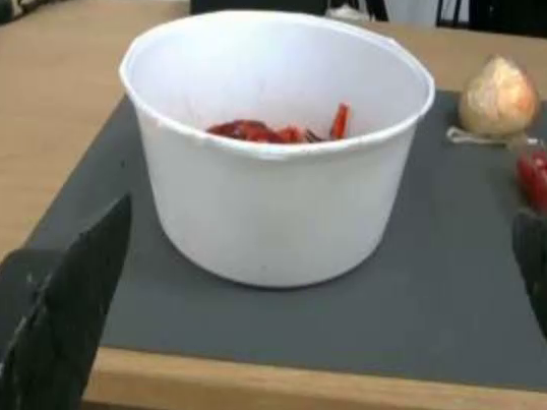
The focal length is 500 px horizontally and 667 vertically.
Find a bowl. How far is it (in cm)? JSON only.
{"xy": [271, 163], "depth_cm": 28.1}
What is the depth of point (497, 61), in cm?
52.8
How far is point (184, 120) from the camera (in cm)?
42.4
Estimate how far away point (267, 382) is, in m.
0.293
